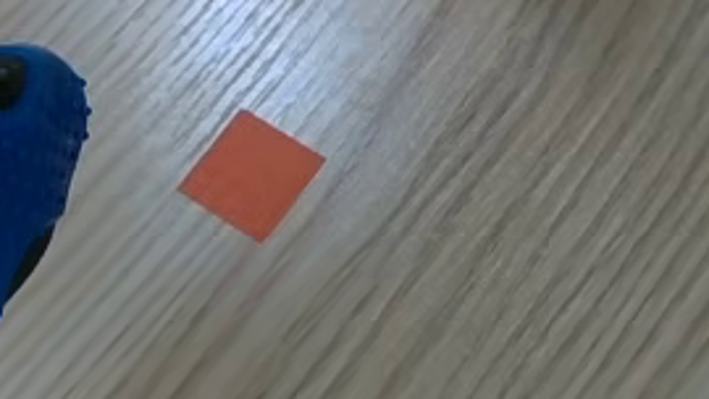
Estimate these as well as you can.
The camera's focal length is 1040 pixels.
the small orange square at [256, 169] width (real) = 1.9 centimeters
